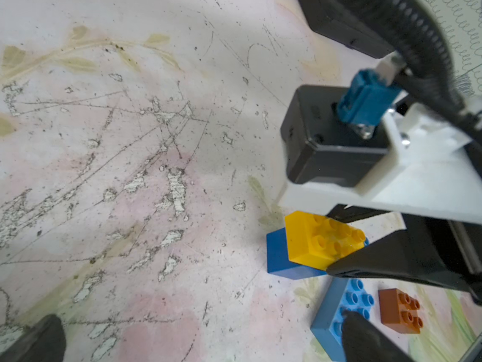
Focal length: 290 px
[INFO] the square blue brick at 347,296 left/right from fingers: 0.126 meters right
[INFO] the square blue brick at 347,296 depth value: 0.246 meters
